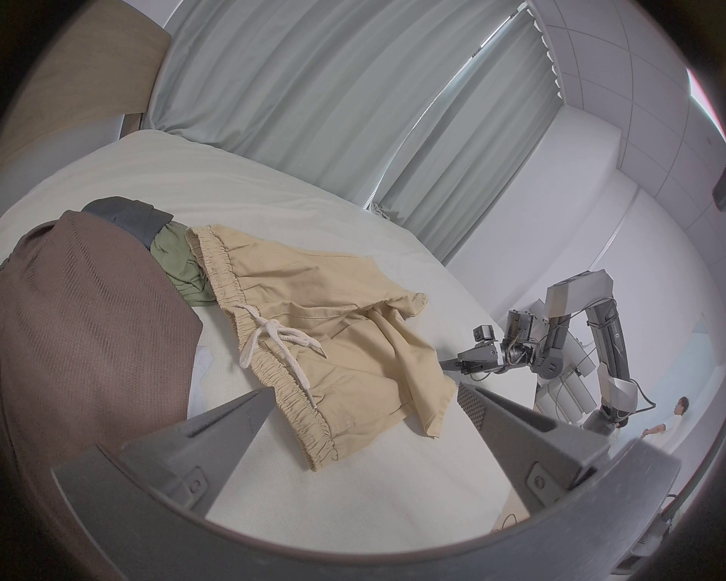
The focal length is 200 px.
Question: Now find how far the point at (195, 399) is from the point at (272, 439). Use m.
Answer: approx 0.079 metres

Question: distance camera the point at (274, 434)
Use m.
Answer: That's 0.148 metres.

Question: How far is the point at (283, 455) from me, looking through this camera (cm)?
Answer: Somewhere near 13.7 centimetres.

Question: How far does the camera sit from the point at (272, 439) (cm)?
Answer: Estimated at 14.4 centimetres.

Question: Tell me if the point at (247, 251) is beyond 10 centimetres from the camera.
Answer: yep

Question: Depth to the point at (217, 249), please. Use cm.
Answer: The camera is 19.7 centimetres from the point at (217, 249).

